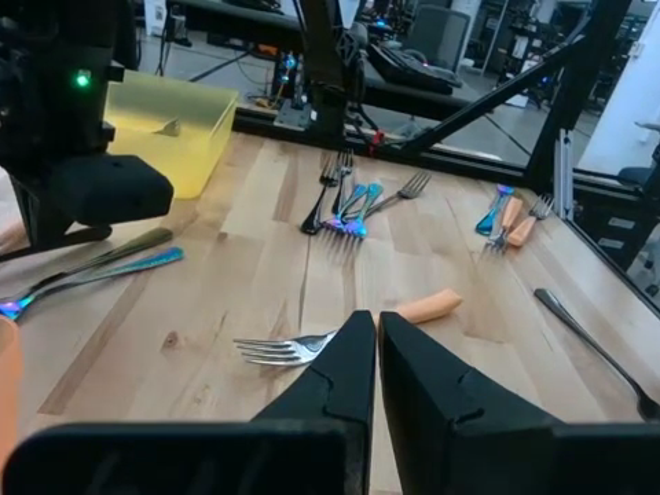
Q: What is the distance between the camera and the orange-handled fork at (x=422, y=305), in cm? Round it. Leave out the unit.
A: 37
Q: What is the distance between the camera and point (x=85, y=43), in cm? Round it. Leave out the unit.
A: 27
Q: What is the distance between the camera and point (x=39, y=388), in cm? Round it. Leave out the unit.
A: 25
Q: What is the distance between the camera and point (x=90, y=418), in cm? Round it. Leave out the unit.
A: 24
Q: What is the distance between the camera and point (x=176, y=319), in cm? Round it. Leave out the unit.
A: 32
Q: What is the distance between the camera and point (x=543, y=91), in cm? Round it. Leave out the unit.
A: 82
